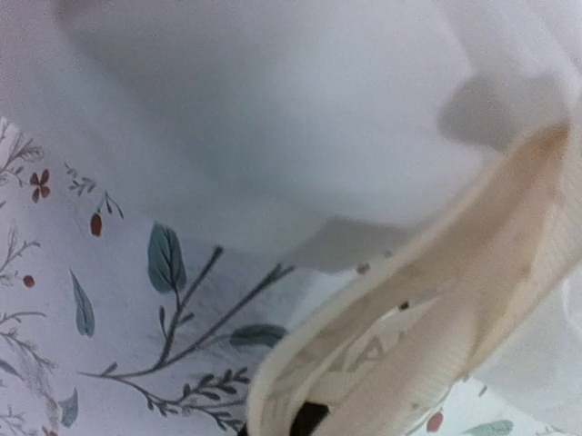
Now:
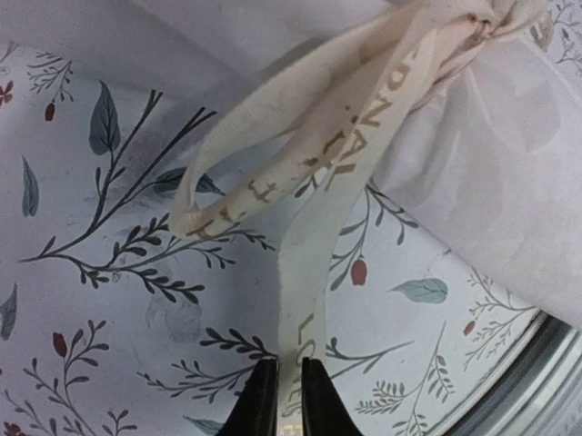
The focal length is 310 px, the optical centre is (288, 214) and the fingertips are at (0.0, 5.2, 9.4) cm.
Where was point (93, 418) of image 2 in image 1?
out of view
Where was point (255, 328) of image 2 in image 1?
out of view
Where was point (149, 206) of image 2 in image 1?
[223, 358]
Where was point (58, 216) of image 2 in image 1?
[119, 345]
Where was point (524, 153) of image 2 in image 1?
out of view
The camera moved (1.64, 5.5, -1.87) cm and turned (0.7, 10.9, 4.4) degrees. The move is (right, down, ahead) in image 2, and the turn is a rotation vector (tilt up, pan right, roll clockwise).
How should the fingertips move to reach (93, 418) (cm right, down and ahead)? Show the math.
Match in image 1: out of view, so can't triangulate
Estimated depth: about 10.1 cm
Right of the camera: about -8.9 cm
Down from the camera: about 9.4 cm
Offset = (right, down, depth) - fingertips = (-8.9, 9.4, 10.1) - (0.0, 5.2, 9.4) = (-8.9, 4.2, 0.7) cm
Between the fingers? no
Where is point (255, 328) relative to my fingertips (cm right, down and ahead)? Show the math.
Match in image 1: out of view, so can't triangulate
Estimated depth: about 11.3 cm
Right of the camera: about -1.2 cm
Down from the camera: about 4.4 cm
Offset = (right, down, depth) - fingertips = (-1.2, 4.4, 11.3) - (0.0, 5.2, 9.4) = (-1.2, -0.8, 1.9) cm
Between the fingers? no
